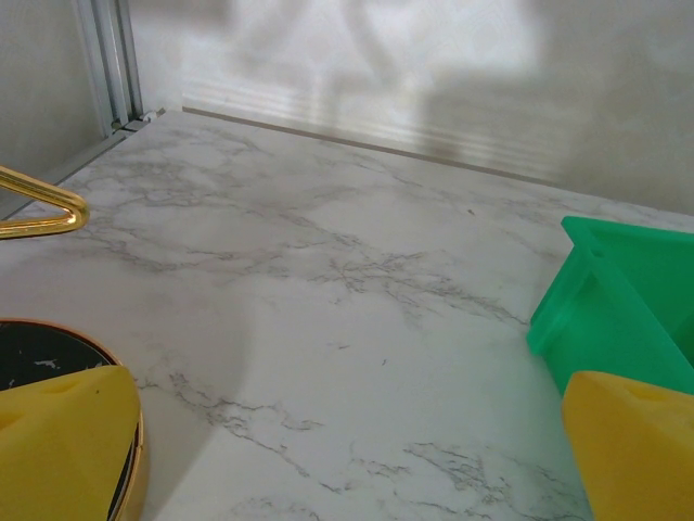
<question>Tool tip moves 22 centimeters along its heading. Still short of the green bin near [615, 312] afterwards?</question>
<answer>no</answer>
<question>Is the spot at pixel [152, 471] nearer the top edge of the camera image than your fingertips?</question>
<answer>no</answer>
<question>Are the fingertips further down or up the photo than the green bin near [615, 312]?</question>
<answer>down</answer>
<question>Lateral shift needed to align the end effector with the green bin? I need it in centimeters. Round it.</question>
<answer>13 centimeters right</answer>
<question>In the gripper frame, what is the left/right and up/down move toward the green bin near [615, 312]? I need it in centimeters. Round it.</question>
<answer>13 centimeters right, then 5 centimeters down</answer>
